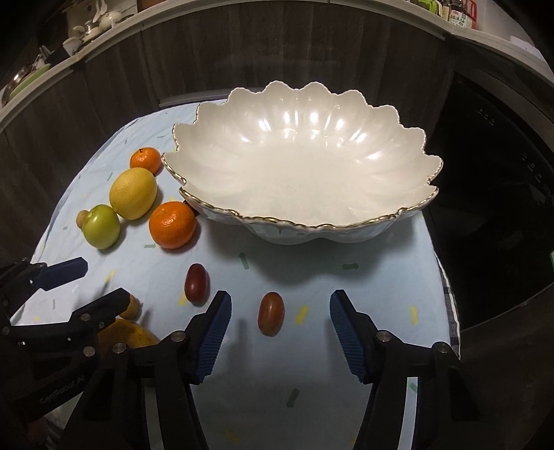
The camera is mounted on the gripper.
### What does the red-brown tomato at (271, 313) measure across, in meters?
0.019m

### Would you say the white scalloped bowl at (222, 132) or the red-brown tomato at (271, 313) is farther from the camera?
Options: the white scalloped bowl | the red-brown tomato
the white scalloped bowl

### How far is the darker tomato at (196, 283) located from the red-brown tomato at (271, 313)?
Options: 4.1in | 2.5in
2.5in

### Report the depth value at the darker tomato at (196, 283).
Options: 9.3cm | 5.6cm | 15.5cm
15.5cm

